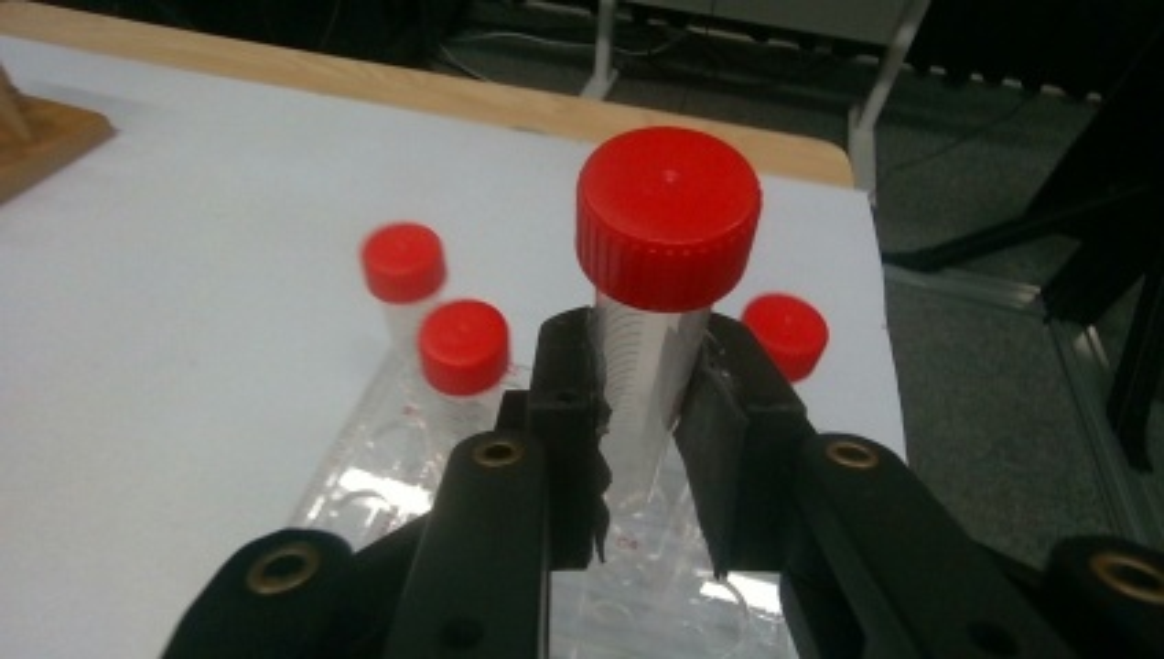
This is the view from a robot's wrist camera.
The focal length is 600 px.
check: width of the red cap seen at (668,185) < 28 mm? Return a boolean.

true

